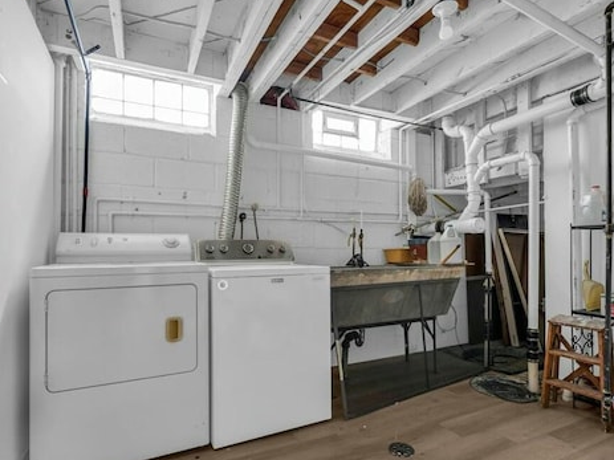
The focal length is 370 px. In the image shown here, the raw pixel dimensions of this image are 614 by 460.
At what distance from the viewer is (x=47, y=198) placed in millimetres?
2277

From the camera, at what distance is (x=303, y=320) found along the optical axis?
7.46ft

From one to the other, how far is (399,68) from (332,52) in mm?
552

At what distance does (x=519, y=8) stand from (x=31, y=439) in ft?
10.3

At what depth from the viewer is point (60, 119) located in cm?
251

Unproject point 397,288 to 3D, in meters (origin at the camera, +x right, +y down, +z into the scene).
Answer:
(0.72, 0.47, 2.87)

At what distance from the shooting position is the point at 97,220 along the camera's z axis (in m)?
2.69

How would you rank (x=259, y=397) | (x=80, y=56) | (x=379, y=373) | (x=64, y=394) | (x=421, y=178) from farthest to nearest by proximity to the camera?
(x=421, y=178)
(x=379, y=373)
(x=80, y=56)
(x=259, y=397)
(x=64, y=394)

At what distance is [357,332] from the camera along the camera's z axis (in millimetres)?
3131

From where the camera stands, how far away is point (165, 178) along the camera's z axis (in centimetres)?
291

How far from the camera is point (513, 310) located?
409 cm

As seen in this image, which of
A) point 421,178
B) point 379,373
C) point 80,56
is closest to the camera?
point 80,56

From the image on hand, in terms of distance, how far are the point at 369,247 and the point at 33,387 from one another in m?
2.82

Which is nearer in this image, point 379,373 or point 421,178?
point 379,373

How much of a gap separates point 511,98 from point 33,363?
4.09 m

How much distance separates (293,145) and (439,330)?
2.53 meters

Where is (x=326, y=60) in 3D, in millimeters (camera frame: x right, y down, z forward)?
(172, -1402, 3102)

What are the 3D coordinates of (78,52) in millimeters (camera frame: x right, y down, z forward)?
(-1457, -1133, 2452)

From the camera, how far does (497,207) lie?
4117mm

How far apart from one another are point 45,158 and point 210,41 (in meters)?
1.49

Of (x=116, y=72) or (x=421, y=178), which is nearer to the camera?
(x=116, y=72)

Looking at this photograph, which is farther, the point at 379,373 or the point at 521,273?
the point at 521,273

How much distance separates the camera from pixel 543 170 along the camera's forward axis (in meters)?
3.17
